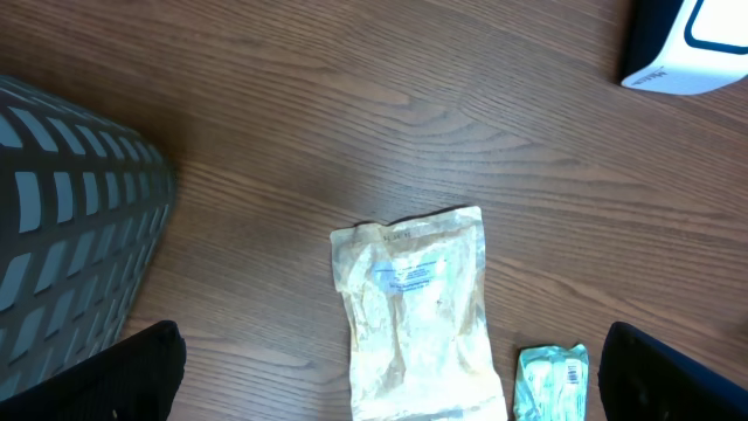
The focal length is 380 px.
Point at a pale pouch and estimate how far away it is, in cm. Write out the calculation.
Position in the image: (409, 264)
Edges: (351, 331), (484, 314)
Apparent size = √((484 − 351)² + (331 − 314)²) = 134 px
True size ≈ 13.5 cm
Distance = focal length × true size ÷ apparent size = 380 × 13.5 ÷ 134 = 38.3 cm
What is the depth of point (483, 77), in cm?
36.9
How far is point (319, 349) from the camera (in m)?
0.391
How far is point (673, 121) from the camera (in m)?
0.390
